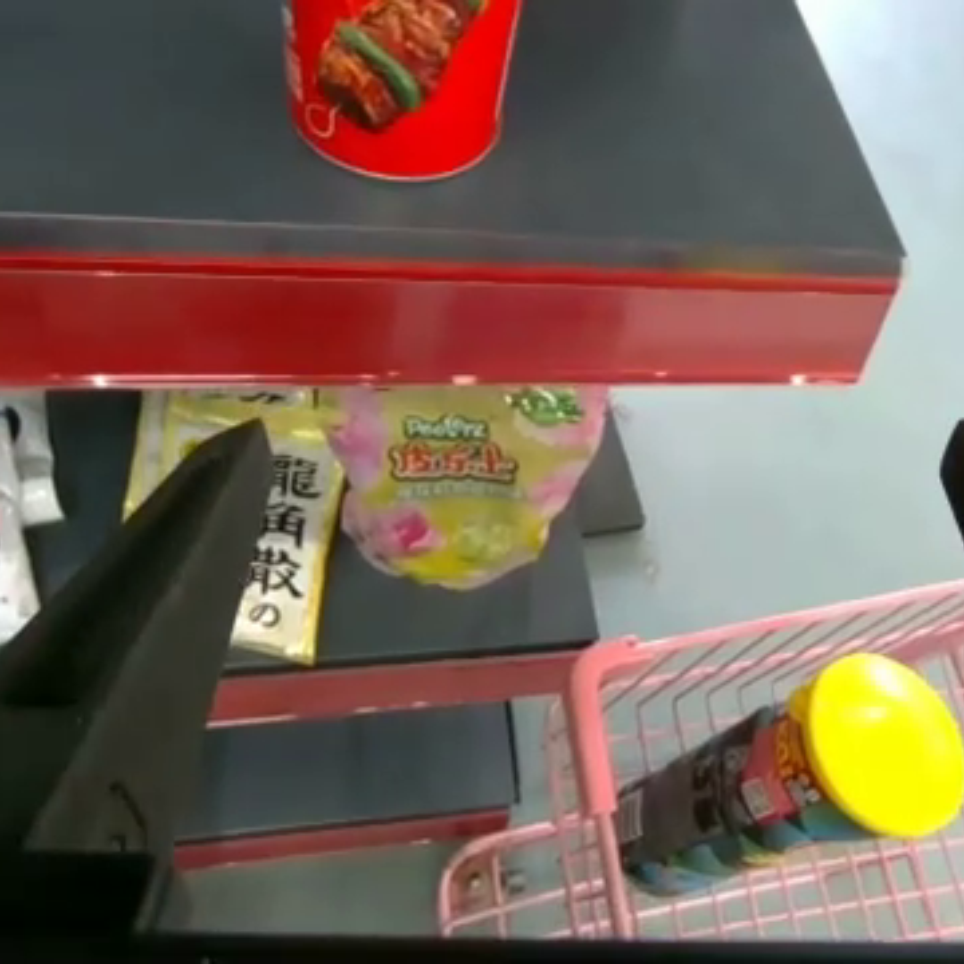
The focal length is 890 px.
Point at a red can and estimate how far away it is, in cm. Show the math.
Pixel: (397, 62)
Opposite edges: (290, 89), (502, 89)
Size in the image = 502 − 290 = 212 px
True size ≈ 5.7 cm
Distance = focal length × true size / size in the image = 890 × 5.7 / 212 = 23.9 cm
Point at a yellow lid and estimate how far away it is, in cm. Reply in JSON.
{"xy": [887, 751], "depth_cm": 32.8}
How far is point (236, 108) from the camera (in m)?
0.260
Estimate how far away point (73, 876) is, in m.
0.063
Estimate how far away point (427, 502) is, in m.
0.570
